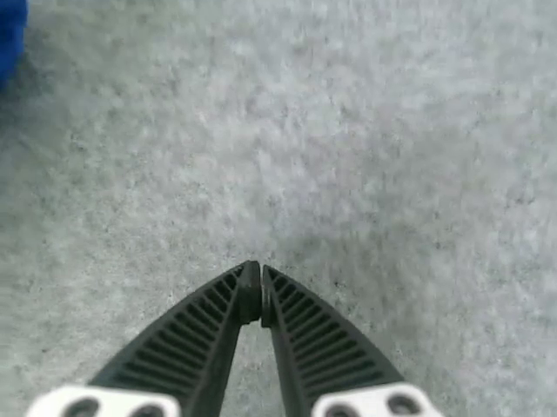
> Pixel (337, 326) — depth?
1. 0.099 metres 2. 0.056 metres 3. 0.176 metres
1
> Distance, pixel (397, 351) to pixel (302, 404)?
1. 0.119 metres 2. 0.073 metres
1
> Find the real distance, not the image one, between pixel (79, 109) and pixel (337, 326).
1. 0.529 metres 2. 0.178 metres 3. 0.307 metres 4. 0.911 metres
2
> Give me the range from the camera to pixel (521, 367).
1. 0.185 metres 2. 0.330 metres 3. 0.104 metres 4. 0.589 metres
1
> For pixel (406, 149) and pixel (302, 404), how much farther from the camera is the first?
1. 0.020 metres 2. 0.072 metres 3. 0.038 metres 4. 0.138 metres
4
